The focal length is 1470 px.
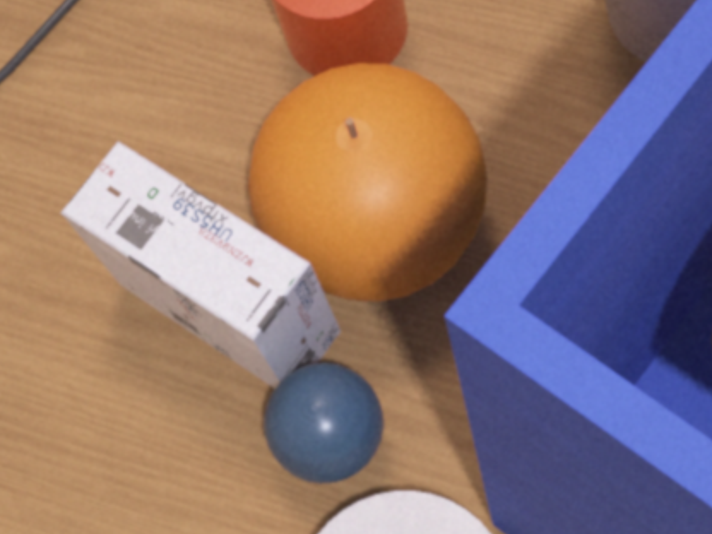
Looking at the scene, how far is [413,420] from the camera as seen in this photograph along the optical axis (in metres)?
0.505

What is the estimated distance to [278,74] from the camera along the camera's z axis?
559 mm

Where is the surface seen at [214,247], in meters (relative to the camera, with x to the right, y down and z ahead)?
(-0.044, -0.006, 0.461)

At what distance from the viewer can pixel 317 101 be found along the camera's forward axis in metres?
0.473

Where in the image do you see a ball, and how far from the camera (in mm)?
[324, 423], 468 mm

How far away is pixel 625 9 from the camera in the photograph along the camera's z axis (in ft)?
1.672

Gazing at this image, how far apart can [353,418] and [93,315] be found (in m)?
0.117

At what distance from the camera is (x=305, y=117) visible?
0.471 m

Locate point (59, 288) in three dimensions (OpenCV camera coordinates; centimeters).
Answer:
(-10.8, 0.8, 54.0)

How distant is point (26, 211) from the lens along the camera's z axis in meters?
0.553

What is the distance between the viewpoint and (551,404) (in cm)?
28.5

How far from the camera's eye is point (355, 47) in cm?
53.1
